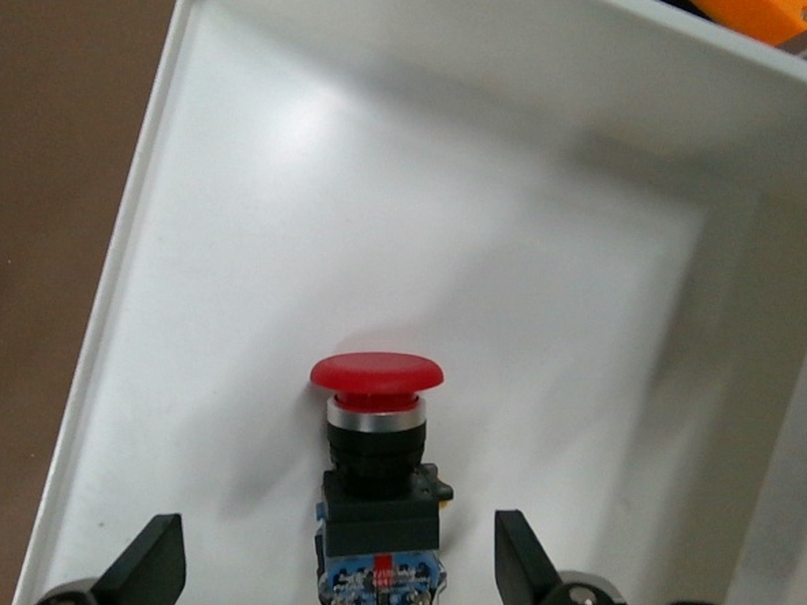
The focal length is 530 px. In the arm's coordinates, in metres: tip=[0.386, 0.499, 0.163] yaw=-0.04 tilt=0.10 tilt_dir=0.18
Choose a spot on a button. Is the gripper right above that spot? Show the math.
Button: at (374, 478)
Where the gripper would land: (339, 521)
Error right in the image ≈ 0.009 m
Error up in the image ≈ 0.019 m
Image right, in the arm's axes = (cos(yaw), sin(yaw)) = (cos(-0.04), sin(-0.04)) = (0.999, -0.040)
Image up, in the arm's axes = (-sin(yaw), cos(yaw)) = (0.040, 0.999)
Move = error right * image right + error up * image up = 0.009 * (0.999, -0.040) + 0.019 * (0.040, 0.999) = (0.010, 0.019) m
Goal = tip + move = (0.386, 0.499) + (0.010, 0.019) = (0.396, 0.518) m
Distance to move = sqrt(0.010^2 + 0.019^2) = 0.021 m
Lined up (within 0.02 m)? 0.021 >= 0.02, so no
